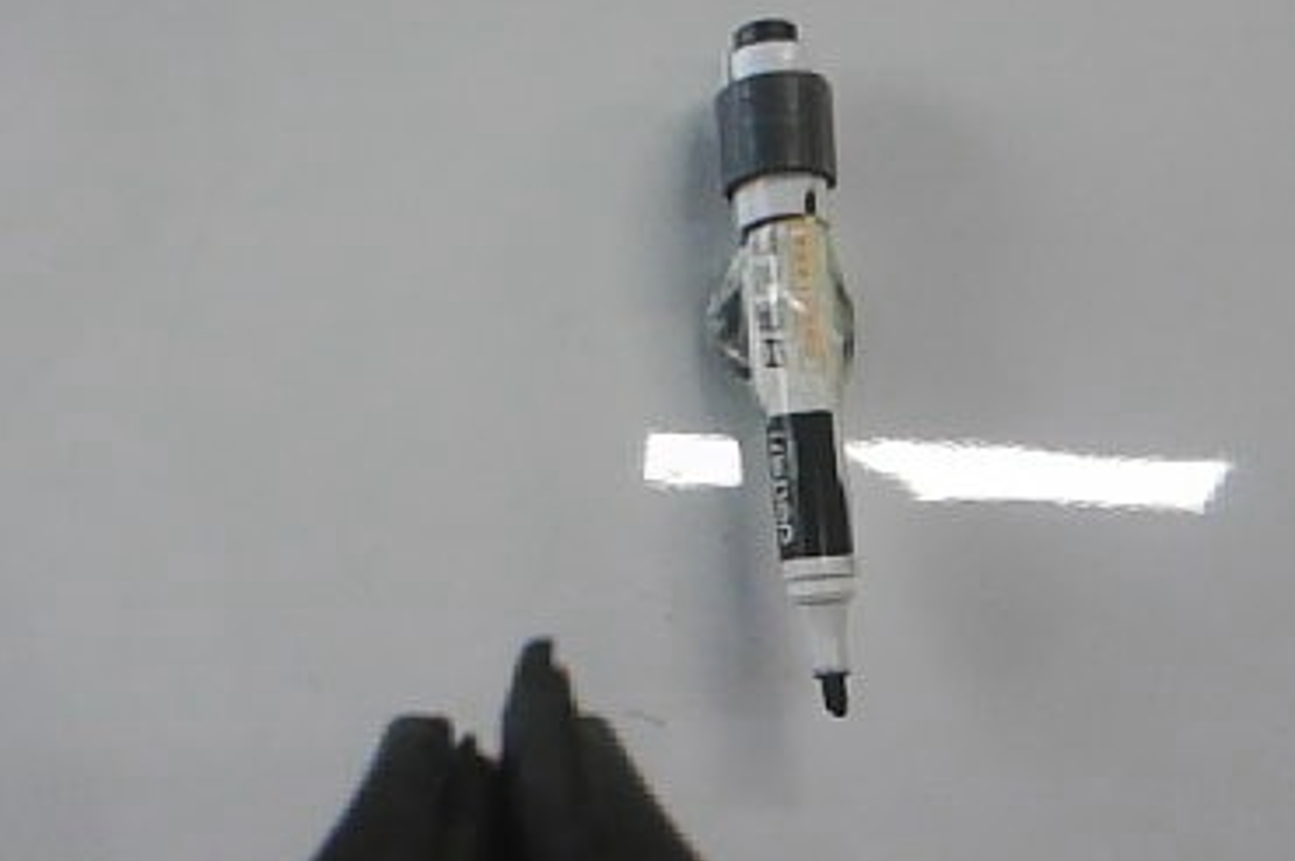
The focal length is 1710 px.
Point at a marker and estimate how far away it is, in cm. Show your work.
Pixel: (778, 313)
Endpoints: (778, 22), (785, 586)
Apparent size = √((785 − 778)² + (586 − 22)²) = 564 px
True size ≈ 11.4 cm
Distance = focal length × true size ÷ apparent size = 1710 × 11.4 ÷ 564 = 34.6 cm
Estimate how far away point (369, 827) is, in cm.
10.7
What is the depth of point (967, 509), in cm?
36.1
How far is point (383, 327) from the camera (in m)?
0.363
